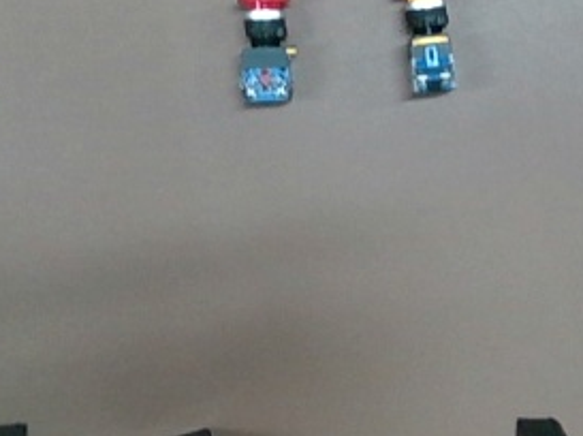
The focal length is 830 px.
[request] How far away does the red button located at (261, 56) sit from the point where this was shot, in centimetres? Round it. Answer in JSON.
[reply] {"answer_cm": 58}
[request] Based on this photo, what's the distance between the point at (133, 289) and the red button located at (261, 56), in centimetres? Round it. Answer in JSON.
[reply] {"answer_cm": 20}
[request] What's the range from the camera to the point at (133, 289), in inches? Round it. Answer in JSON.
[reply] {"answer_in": 25}
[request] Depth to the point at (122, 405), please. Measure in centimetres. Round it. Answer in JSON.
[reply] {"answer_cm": 66}
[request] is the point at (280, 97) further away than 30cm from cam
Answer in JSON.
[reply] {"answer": true}
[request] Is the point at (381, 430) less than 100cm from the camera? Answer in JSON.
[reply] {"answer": true}
